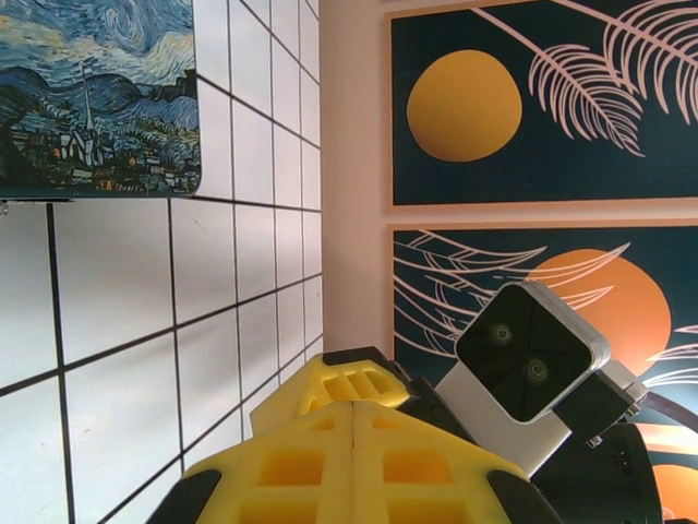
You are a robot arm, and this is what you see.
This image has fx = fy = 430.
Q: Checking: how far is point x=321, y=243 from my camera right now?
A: 69.7cm
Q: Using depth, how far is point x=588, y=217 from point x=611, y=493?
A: 55.7cm
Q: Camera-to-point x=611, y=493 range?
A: 19.8cm
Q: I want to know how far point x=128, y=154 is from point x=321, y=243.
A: 52.6cm
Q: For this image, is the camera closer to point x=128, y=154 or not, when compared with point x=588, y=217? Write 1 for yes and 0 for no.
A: 1
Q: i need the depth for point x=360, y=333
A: 75.0cm
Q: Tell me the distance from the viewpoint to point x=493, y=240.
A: 69.5cm
